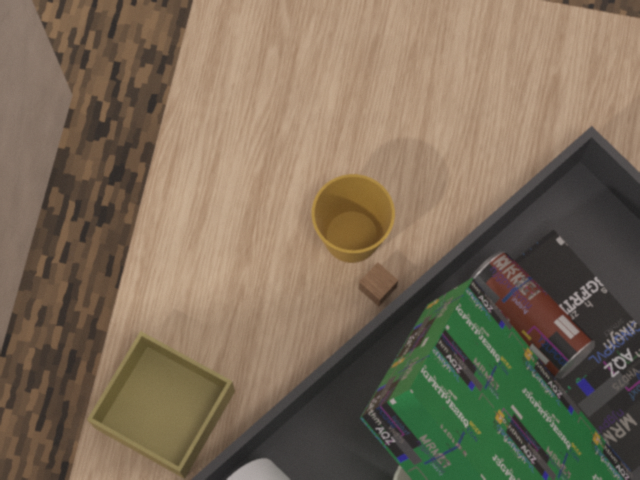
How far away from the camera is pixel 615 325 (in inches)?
57.99

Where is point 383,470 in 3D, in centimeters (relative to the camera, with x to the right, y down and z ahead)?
(6.4, 23.3, 146.0)

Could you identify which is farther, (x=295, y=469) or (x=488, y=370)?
(x=295, y=469)

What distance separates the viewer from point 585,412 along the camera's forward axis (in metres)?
1.446

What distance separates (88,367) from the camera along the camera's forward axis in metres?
2.115

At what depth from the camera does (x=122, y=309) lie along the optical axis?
1514mm

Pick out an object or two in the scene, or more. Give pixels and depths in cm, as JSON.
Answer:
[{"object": "cup", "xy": [353, 216], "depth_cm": 153.9}, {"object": "block", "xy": [378, 284], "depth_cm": 149.1}]

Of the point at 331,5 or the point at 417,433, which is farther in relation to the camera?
the point at 331,5

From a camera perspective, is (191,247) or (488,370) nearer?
(488,370)

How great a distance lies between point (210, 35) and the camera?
160.7 centimetres

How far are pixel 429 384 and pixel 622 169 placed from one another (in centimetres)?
41.4

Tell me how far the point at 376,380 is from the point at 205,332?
0.607ft

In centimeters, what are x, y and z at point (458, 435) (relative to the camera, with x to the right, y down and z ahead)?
(11.4, 16.0, 118.5)

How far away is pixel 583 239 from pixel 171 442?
481 mm

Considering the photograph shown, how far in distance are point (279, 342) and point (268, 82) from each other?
0.963ft

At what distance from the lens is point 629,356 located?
146.3 cm

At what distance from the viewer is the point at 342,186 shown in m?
1.489

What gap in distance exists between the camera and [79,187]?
2.198 metres
